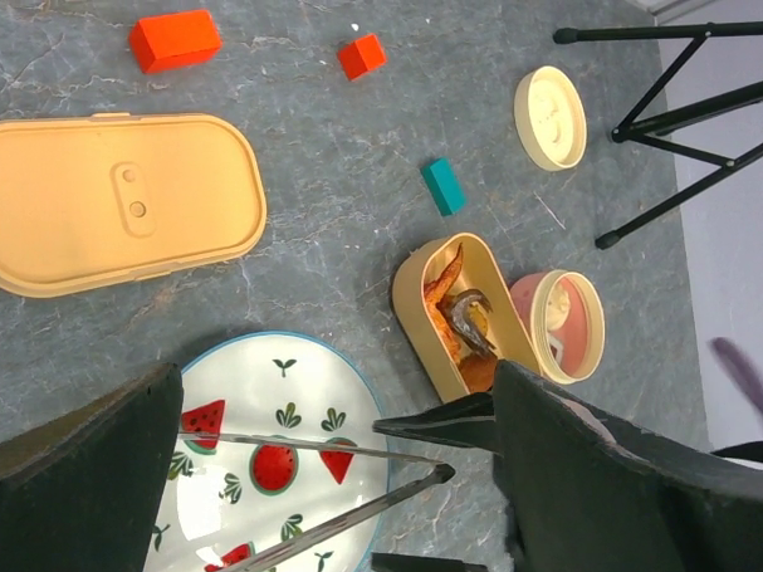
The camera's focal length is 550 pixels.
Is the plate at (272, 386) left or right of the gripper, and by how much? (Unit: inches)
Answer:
1.8 to the left
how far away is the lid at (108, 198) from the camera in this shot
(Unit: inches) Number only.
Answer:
13.0
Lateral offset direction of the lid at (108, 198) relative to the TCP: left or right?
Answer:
left
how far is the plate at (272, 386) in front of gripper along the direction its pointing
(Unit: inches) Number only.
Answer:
4.7
